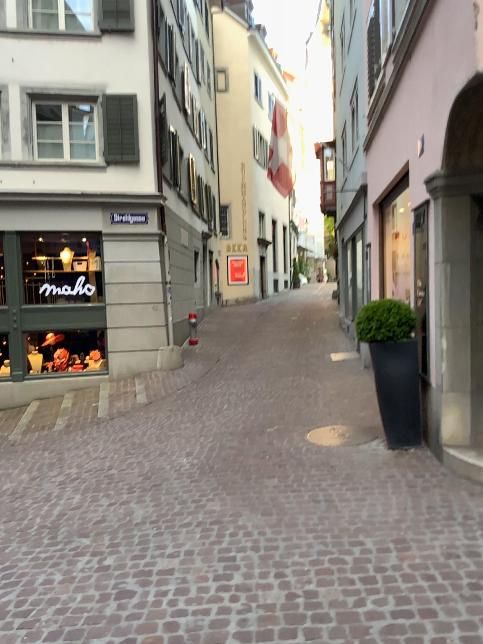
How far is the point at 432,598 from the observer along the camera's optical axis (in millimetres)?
2354

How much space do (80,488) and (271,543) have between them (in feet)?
6.67

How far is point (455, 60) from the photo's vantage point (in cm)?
464

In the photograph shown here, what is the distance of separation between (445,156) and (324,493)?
2706mm

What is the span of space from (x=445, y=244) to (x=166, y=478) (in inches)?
116

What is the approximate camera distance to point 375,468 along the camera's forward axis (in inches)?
165

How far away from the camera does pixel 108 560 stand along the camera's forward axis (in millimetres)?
3047

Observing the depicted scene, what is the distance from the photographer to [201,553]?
3.00 metres

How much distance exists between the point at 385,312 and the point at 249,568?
279 centimetres

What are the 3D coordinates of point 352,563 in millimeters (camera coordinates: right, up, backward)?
(573, -1275, -2730)

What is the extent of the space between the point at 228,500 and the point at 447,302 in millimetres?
2290

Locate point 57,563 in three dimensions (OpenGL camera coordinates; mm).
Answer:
(-1061, -1445, -3094)

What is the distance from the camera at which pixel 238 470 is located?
4.41m

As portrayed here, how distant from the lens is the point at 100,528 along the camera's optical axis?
3.54 metres

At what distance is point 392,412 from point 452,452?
2.38 ft

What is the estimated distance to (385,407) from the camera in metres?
4.75

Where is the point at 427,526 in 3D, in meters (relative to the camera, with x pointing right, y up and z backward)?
(1.09, -1.23, -3.10)

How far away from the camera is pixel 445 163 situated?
414 cm
